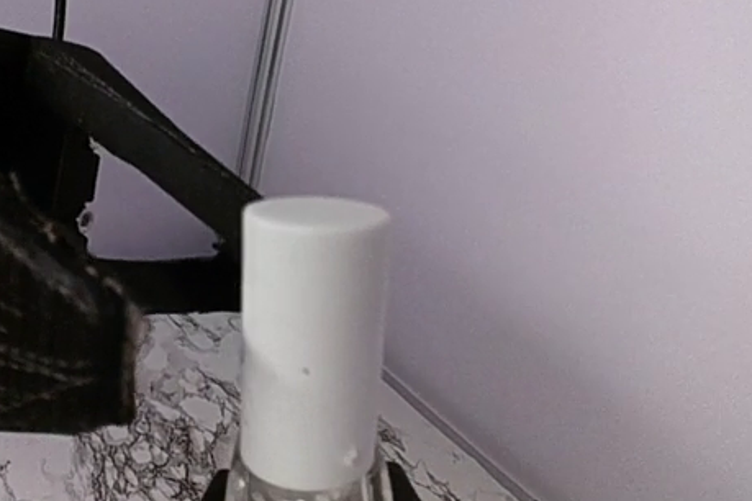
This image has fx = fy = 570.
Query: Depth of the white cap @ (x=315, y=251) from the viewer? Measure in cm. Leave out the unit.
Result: 5.2
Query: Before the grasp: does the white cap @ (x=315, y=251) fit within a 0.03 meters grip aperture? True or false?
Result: True.
